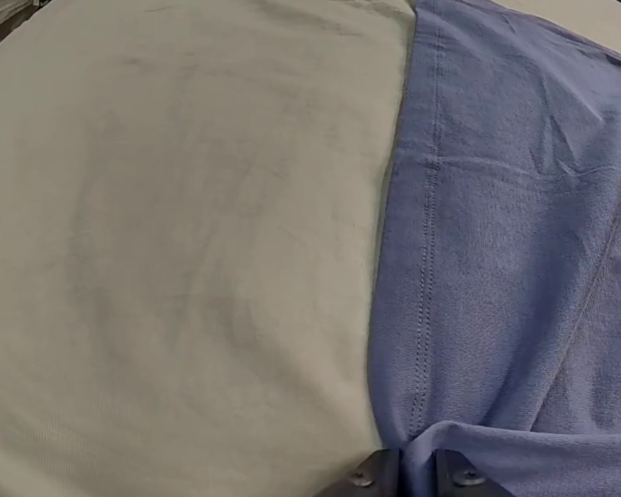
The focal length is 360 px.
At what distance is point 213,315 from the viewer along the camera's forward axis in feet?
0.45

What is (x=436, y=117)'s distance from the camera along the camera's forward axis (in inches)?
7.12

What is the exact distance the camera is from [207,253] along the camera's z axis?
0.15m

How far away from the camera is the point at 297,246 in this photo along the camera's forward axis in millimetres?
150

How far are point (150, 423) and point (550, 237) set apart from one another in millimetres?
186

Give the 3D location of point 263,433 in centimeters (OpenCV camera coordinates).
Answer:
(-2.0, 6.4, 11.6)

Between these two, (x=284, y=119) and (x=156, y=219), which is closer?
(x=156, y=219)

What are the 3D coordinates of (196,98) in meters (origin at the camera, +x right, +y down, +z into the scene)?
(-0.074, -0.092, 0.207)

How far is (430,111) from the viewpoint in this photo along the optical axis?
0.604ft

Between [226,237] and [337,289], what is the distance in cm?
5.4

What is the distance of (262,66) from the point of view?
0.728ft

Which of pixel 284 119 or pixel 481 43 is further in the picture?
pixel 481 43

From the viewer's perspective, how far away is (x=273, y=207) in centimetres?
16.0

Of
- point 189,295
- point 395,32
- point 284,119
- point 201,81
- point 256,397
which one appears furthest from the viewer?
point 395,32

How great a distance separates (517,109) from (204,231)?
189mm

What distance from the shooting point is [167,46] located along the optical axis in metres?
0.26

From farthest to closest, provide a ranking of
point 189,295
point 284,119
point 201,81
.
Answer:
point 201,81 > point 284,119 > point 189,295

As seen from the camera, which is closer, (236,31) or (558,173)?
(558,173)

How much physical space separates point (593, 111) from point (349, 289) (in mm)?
217

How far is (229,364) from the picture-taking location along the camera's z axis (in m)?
0.13

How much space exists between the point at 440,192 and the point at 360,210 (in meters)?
0.04

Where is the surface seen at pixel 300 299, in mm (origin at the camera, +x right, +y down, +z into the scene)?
(-4, 20, 138)

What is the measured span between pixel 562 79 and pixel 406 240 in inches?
7.87
